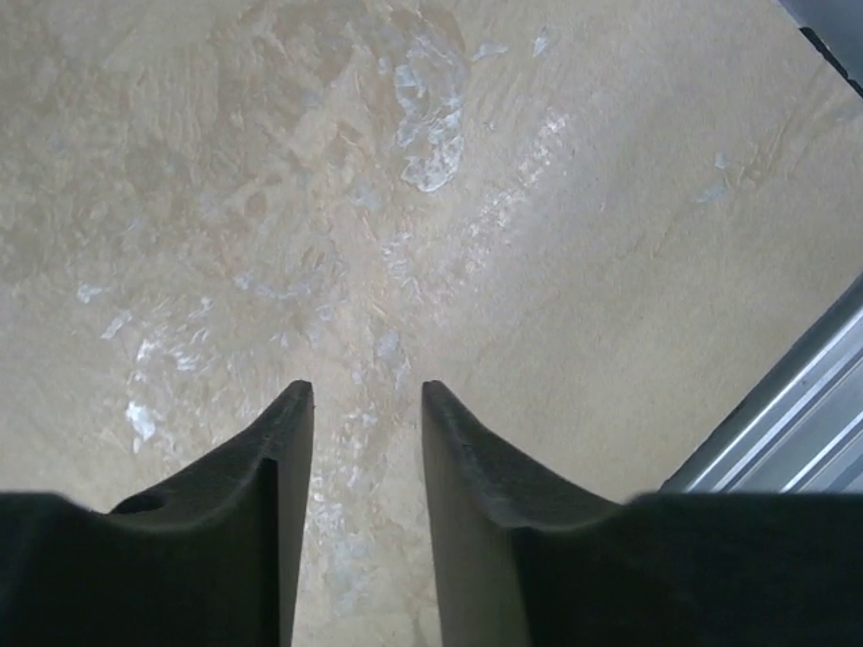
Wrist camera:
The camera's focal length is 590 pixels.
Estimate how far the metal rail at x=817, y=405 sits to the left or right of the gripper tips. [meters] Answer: right 0.194
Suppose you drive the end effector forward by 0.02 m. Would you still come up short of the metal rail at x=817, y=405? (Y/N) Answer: Y
